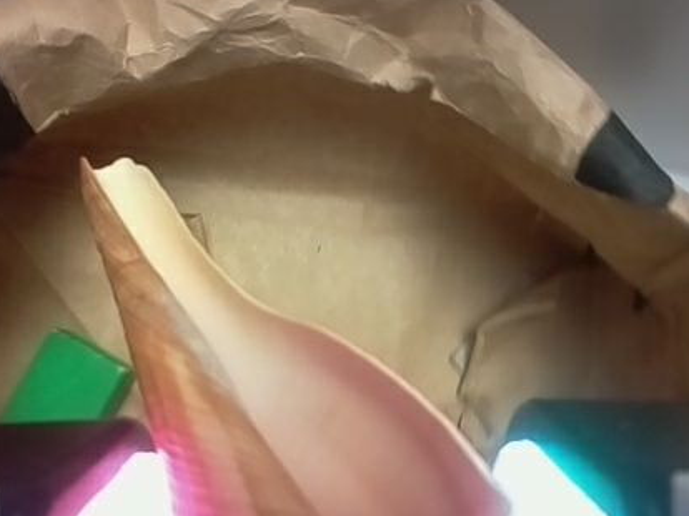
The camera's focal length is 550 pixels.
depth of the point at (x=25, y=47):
4 in
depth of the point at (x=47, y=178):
7 in
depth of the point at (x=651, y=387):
8 in
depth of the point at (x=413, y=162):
8 in
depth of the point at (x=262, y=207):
8 in
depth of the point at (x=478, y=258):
9 in
